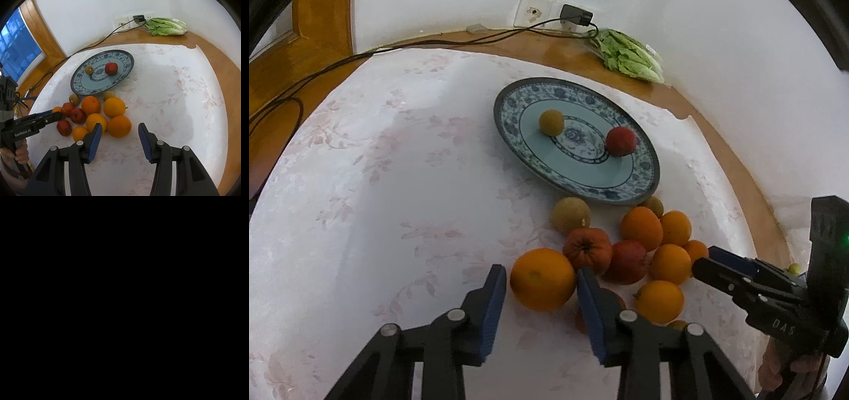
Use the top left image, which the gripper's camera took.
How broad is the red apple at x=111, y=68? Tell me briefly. 3.0 cm wide.
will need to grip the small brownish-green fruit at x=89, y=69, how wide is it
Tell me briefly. The small brownish-green fruit at x=89, y=69: about 2.5 cm.
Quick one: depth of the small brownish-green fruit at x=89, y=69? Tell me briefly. That's 22.7 cm.
